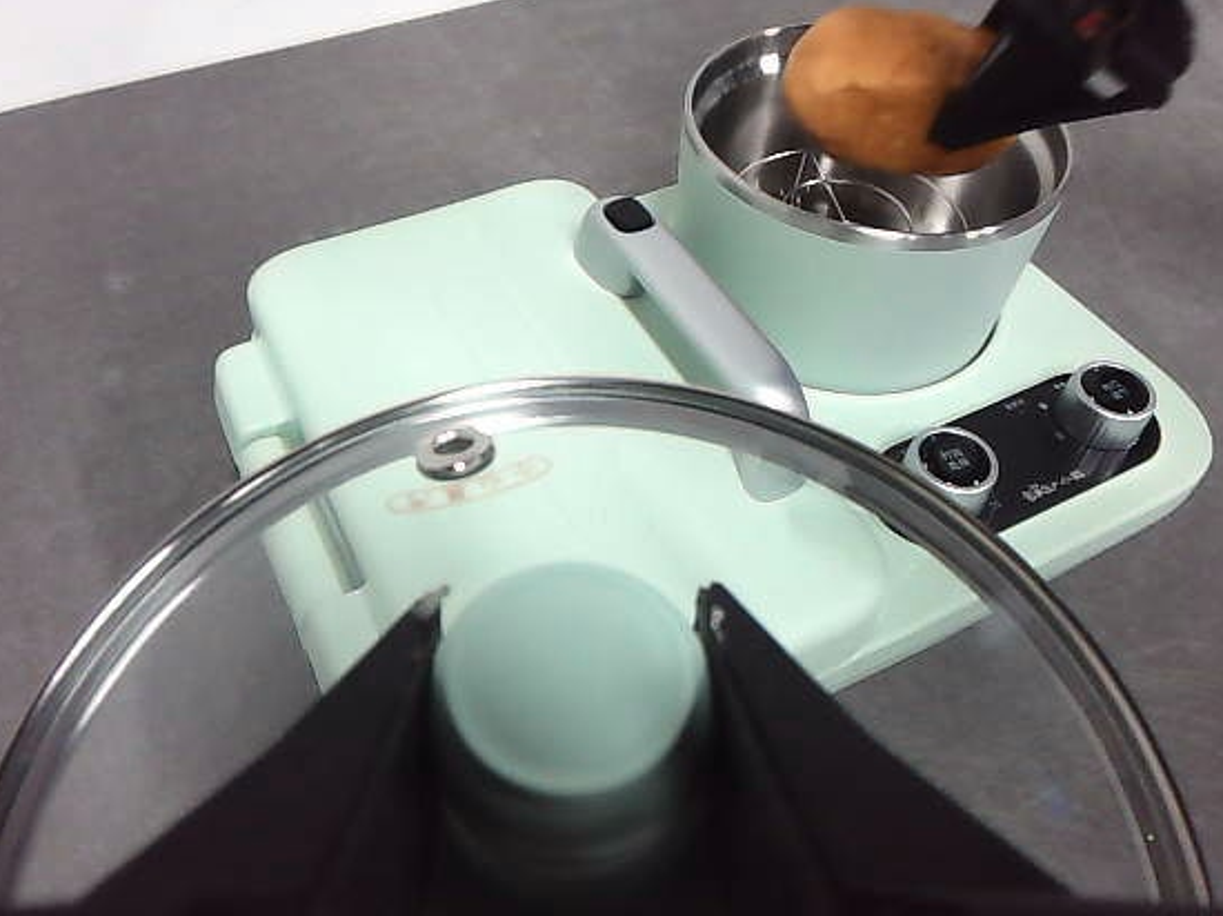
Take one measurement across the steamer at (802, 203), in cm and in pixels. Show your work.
Actual span ≈ 14.4 cm
Edge pixels: (681, 152), (1011, 291)
Apparent span = √((1011 − 681)² + (291 − 152)²) = 358 px
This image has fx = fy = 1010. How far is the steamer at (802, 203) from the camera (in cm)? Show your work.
Depth = focal length × actual span / apparent span = 1010 × 14.4 / 358 = 40.6 cm
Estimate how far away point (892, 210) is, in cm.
45.4
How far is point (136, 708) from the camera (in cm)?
15.8
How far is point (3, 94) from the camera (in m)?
0.644
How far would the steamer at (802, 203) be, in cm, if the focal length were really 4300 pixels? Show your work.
Depth = focal length × actual span / apparent span = 4300 × 14.4 / 358 = 173.0 cm
